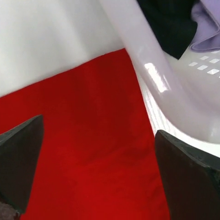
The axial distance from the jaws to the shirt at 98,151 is 2.0 centimeters.
